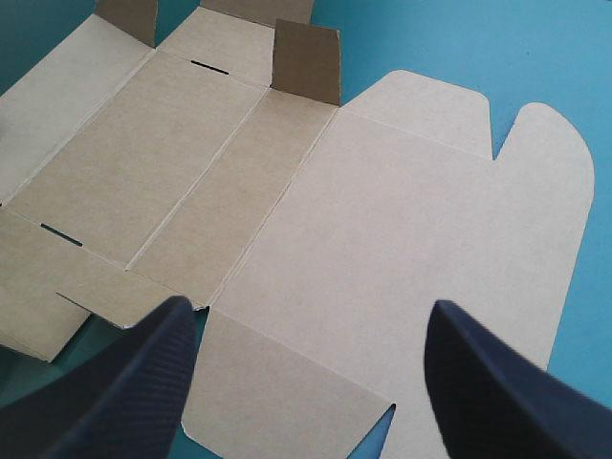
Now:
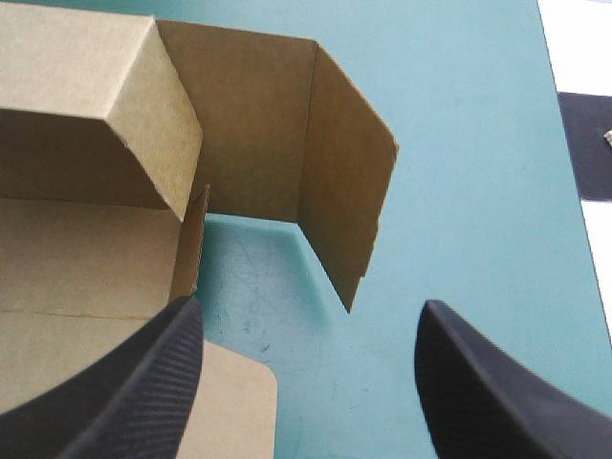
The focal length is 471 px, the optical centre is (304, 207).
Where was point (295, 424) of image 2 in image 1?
hidden
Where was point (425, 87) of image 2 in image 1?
out of view
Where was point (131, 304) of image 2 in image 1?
[334, 280]
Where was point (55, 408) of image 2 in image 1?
on the gripper
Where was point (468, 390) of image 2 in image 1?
on the gripper
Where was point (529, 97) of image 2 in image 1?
out of view
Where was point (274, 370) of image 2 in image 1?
hidden
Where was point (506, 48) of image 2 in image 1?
out of view
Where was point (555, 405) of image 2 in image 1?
on the gripper
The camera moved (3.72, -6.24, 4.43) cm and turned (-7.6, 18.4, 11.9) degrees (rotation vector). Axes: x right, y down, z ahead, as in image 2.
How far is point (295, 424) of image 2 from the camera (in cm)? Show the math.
Same point in image 1: hidden, so can't triangulate
Estimated depth ≈ 37.4 cm
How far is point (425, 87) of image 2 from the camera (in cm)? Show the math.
Same point in image 1: out of view, so can't triangulate
Estimated depth ≈ 53.2 cm
